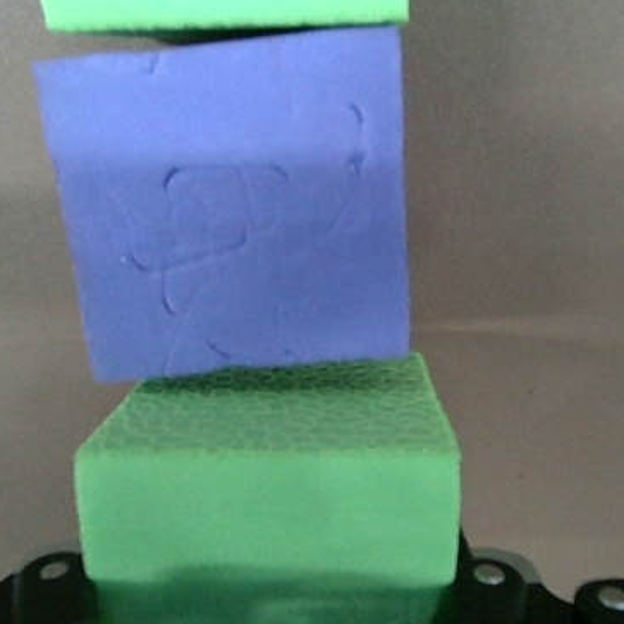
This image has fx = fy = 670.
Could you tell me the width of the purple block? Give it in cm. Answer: 5.6
